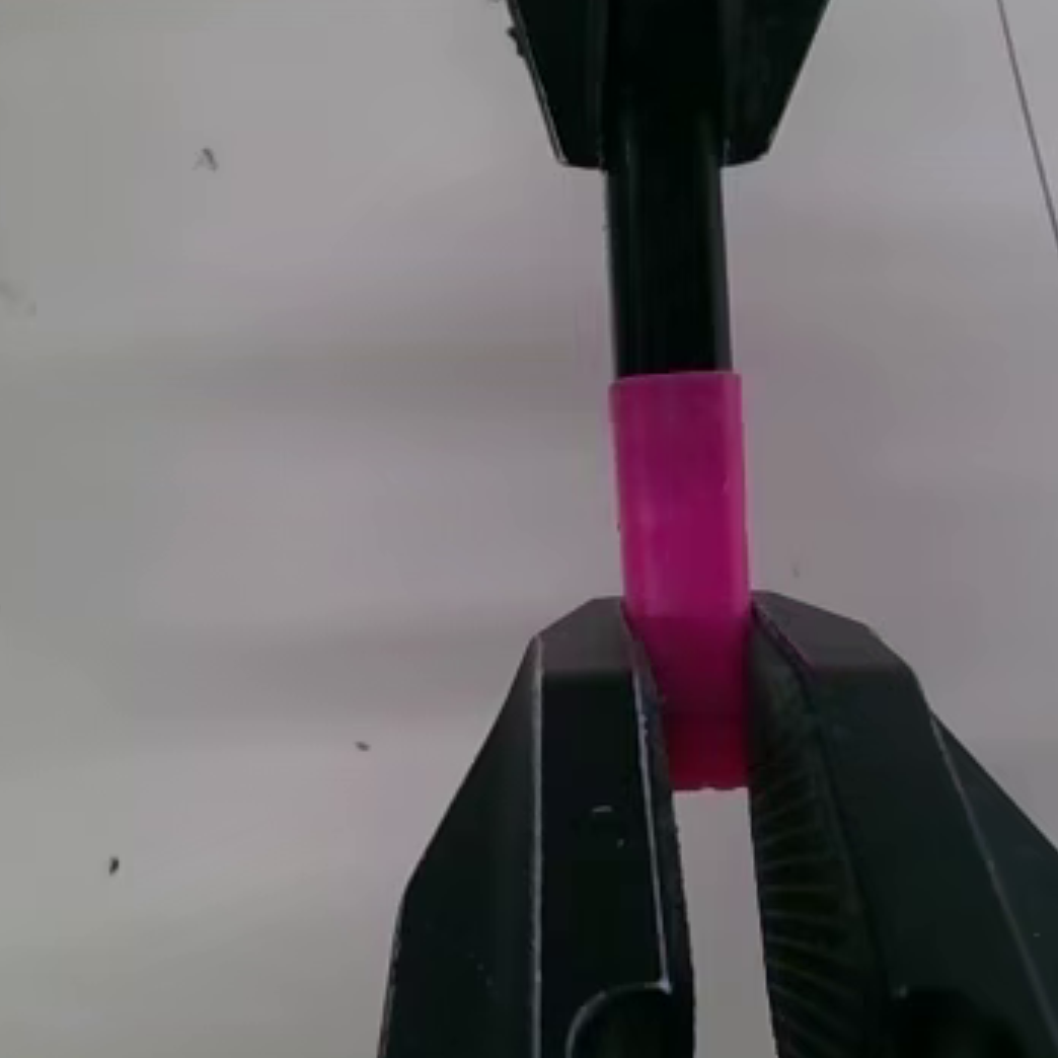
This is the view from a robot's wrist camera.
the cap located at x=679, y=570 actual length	3.2 centimetres
